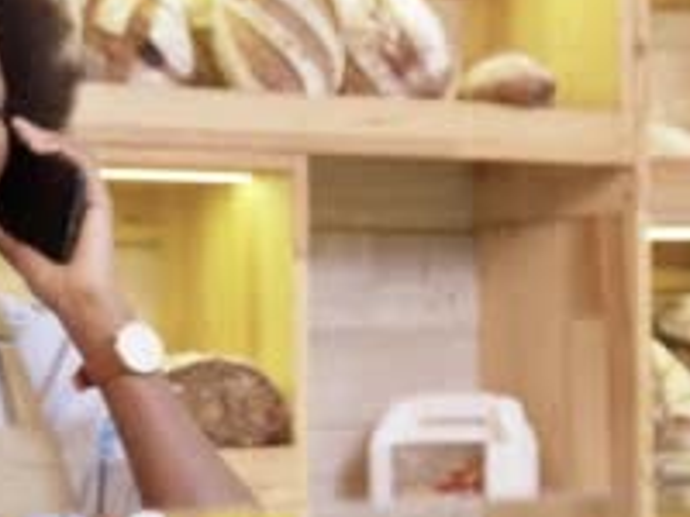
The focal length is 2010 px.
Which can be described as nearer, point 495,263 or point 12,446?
point 12,446

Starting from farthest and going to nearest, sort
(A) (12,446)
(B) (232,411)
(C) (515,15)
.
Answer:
(C) (515,15) → (B) (232,411) → (A) (12,446)

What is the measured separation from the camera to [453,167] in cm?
271

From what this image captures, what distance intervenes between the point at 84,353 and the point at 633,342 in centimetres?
85

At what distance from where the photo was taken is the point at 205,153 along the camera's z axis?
222cm

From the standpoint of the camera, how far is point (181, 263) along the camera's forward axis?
8.06 feet

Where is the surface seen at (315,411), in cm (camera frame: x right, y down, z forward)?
(-4, 20, 257)

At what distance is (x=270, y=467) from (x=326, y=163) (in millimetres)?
523

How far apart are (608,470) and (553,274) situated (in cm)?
27

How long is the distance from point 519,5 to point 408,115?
40 cm

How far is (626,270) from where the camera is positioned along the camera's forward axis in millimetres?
2511

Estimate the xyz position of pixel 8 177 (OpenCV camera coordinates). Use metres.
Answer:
(-0.33, -0.08, 1.99)

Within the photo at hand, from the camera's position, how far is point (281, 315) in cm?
228

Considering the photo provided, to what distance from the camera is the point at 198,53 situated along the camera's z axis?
232 centimetres

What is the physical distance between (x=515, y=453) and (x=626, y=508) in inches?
66.3

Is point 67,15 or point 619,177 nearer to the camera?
point 67,15

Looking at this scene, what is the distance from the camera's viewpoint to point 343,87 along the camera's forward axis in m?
2.37

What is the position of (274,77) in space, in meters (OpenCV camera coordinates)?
(-0.08, -0.21, 2.30)

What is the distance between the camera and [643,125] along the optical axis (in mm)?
2524

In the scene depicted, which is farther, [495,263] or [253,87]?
[495,263]

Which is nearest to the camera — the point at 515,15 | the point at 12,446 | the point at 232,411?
the point at 12,446

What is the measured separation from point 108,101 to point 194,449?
1.54 ft

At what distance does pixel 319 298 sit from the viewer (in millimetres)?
2589
